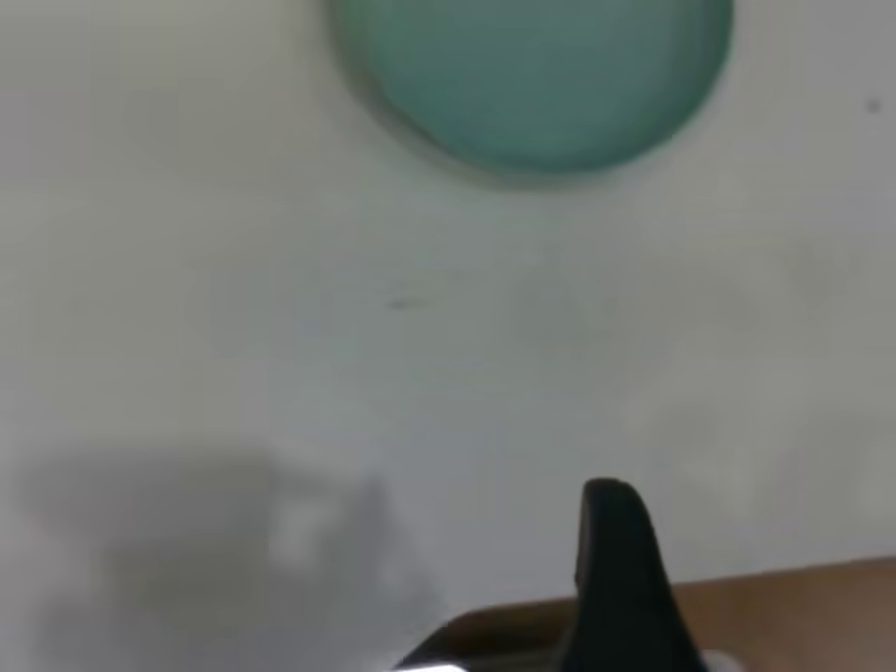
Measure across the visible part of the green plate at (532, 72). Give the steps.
True size ≈ 17.3 cm
Edges: (359, 91), (709, 91)
Size in pixels = 709 - 359 = 350 px
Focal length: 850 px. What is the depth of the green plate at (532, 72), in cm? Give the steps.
Distance = focal length × true size / size in pixels = 850 × 17.3 / 350 = 42.0 cm
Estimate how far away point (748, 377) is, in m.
0.428
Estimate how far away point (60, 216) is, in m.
0.357
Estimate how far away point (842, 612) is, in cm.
42.8
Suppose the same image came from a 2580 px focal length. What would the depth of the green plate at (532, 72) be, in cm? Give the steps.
Distance = focal length × true size / size in pixels = 2580 × 17.3 / 350 = 127.5 cm
